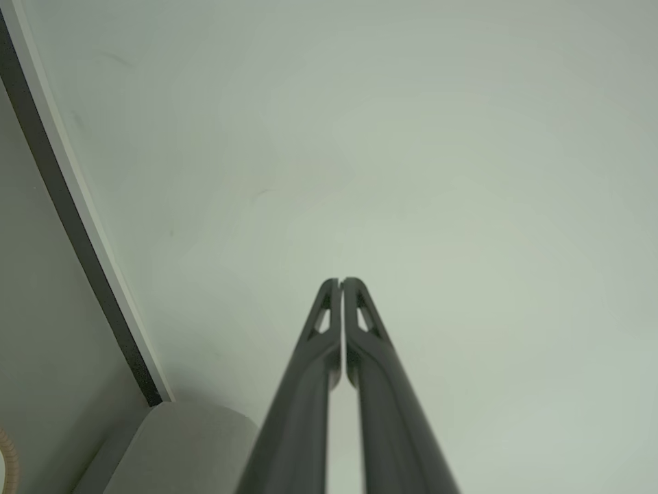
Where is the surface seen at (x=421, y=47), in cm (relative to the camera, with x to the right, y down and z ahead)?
(12.9, -27.6, 46.7)

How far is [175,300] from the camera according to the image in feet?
2.266

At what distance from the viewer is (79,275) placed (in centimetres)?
64.7

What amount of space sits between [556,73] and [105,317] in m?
0.934

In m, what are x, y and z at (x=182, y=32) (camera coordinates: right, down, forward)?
(-0.203, -0.298, 0.469)

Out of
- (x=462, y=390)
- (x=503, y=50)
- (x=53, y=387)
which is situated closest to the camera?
(x=503, y=50)

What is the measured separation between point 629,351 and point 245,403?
0.896 meters

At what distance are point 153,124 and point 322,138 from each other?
0.265 metres

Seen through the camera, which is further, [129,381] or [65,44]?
[129,381]

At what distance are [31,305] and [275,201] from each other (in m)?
0.443

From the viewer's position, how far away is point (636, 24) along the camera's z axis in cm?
43.8

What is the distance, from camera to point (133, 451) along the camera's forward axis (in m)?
0.592

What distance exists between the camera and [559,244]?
0.590 meters

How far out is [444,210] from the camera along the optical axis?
57.4 centimetres

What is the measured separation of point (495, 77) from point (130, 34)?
1.712 feet

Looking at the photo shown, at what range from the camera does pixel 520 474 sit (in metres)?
0.918

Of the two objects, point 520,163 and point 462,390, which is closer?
point 520,163

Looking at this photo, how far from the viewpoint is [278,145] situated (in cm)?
53.5

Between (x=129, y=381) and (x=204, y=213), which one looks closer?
(x=204, y=213)

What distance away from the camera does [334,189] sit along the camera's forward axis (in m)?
0.564

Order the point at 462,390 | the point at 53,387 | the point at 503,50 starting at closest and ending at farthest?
the point at 503,50 < the point at 53,387 < the point at 462,390

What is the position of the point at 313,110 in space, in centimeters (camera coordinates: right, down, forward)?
(-2.3, -20.5, 50.8)

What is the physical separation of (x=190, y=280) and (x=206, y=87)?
35.5 centimetres
